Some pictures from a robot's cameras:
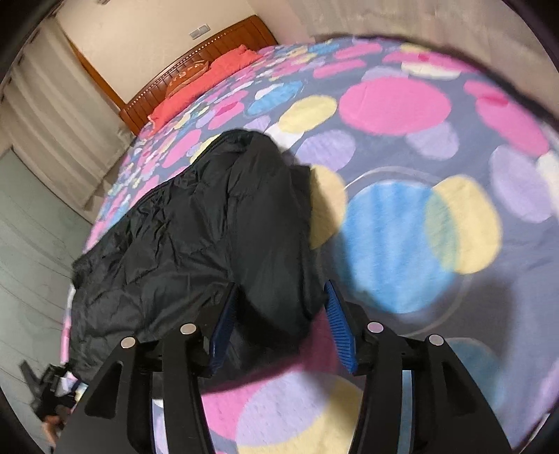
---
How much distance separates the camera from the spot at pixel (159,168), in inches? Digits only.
21.4
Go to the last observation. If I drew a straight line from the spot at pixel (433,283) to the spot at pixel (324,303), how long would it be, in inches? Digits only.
3.2
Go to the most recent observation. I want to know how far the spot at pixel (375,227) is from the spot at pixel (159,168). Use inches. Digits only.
24.2
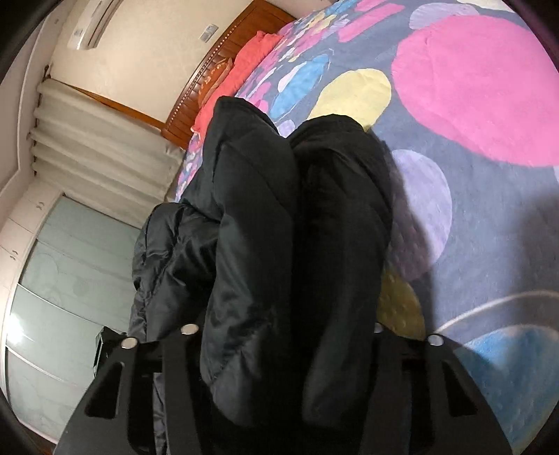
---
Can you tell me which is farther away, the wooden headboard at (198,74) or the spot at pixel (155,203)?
spot at pixel (155,203)
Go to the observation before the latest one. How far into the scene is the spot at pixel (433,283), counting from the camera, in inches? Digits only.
4.7
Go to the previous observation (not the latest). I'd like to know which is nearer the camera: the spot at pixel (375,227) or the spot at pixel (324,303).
spot at pixel (324,303)
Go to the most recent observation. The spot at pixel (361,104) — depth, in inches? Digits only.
5.6
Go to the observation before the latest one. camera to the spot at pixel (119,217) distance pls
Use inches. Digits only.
20.9
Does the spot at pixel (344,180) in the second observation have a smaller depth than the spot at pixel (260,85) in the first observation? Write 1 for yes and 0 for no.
1
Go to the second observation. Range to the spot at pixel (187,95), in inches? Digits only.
54.8
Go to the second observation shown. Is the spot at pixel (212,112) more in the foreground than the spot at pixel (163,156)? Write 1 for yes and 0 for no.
1
